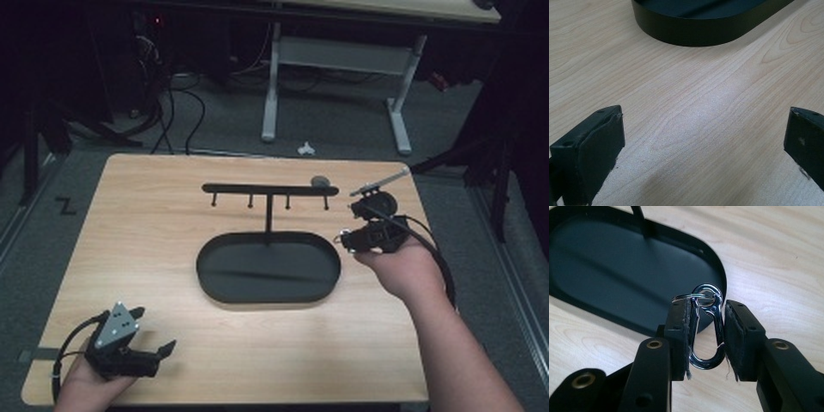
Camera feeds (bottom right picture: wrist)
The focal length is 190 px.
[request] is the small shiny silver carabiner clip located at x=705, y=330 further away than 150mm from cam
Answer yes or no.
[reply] Yes
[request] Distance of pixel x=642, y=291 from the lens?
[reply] Approximately 281mm
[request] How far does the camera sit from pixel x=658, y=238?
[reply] Approximately 292mm
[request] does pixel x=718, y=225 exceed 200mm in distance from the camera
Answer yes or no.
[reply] Yes
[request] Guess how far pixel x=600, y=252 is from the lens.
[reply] Approximately 294mm
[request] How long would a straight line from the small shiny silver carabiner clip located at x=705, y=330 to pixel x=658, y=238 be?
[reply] Approximately 161mm
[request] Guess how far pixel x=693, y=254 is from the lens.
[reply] Approximately 289mm
